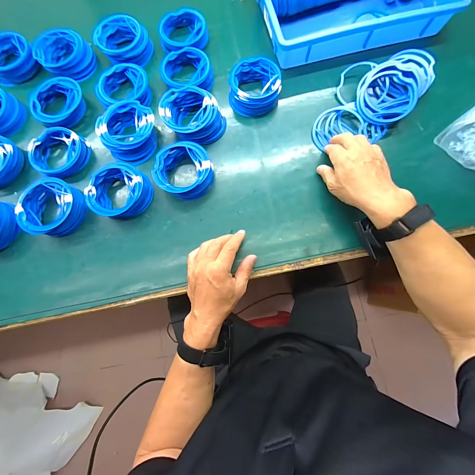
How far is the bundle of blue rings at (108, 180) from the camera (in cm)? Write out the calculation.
Edge pixels: (84, 190), (153, 190)
Real span ~ 12.5 cm
Span in the image = 153 - 84 = 69 px
Focal length ~ 220 px
Depth = focal length * real span / span in the image = 220 * 12.5 / 69 = 39.9 cm
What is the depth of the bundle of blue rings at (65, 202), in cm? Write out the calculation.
Edge pixels: (14, 208), (87, 208)
Real span ~ 13.0 cm
Span in the image = 87 - 14 = 73 px
Depth = focal length * real span / span in the image = 220 * 13.0 / 73 = 39.2 cm
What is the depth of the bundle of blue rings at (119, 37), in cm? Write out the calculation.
Edge pixels: (92, 40), (151, 40)
Real span ~ 12.4 cm
Span in the image = 151 - 92 = 59 px
Depth = focal length * real span / span in the image = 220 * 12.4 / 59 = 46.2 cm
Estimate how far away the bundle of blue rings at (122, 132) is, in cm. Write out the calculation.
Edge pixels: (134, 100), (134, 164)
Real span ~ 12.5 cm
Span in the image = 164 - 100 = 64 px
Depth = focal length * real span / span in the image = 220 * 12.5 / 64 = 43.0 cm
